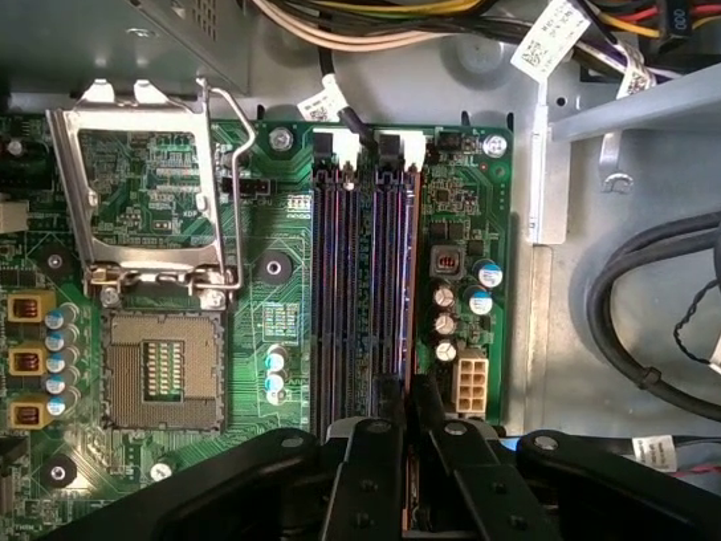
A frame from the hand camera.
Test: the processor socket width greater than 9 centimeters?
no
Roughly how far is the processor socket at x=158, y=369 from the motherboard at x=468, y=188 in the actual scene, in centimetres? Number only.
12.4
